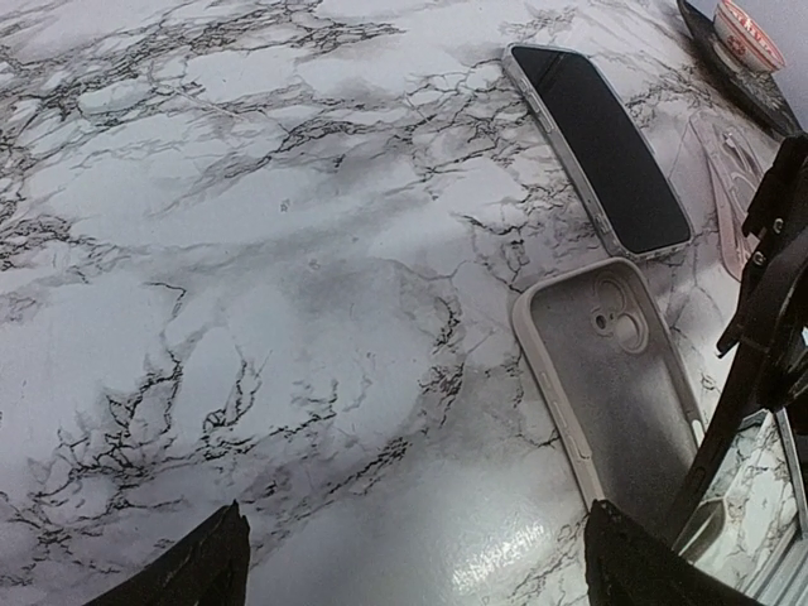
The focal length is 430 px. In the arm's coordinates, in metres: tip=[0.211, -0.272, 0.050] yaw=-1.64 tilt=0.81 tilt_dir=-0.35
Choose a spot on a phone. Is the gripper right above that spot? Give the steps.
Phone: pixel (633, 205)
Going straight down, the gripper lands at: (380, 512)
Gap right in the picture: about 0.131 m
Gap up in the picture: about 0.137 m
Picture right, in the arm's axes = (cos(yaw), sin(yaw)) = (cos(-1.64), sin(-1.64)) = (-0.069, -0.998)
Picture up, in the arm's axes = (-sin(yaw), cos(yaw)) = (0.998, -0.069)
Move = gap right * picture right + gap up * picture up = 0.131 * (-0.069, -0.998) + 0.137 * (0.998, -0.069) = (0.128, -0.140) m
Goal = tip + move = (0.211, -0.272) + (0.128, -0.140) = (0.339, -0.412) m
Length of the move = sqrt(0.128^2 + (-0.140)^2) = 0.190 m
Lined up (within 0.02 m)? 0.190 >= 0.02, so no
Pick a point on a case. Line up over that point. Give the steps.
Case: pixel (594, 335)
Going straight down, the gripper lands at: (380, 512)
Gap right in the picture: about 0.096 m
Gap up in the picture: about 0.068 m
Picture right, in the arm's axes = (cos(yaw), sin(yaw)) = (cos(-1.64), sin(-1.64)) = (-0.069, -0.998)
Picture up, in the arm's axes = (-sin(yaw), cos(yaw)) = (0.998, -0.069)
Move = gap right * picture right + gap up * picture up = 0.096 * (-0.069, -0.998) + 0.068 * (0.998, -0.069) = (0.061, -0.101) m
Goal = tip + move = (0.211, -0.272) + (0.061, -0.101) = (0.272, -0.373) m
Length of the move = sqrt(0.061^2 + (-0.101)^2) = 0.118 m
Already lined up (within 0.02 m)? 0.118 >= 0.02, so no
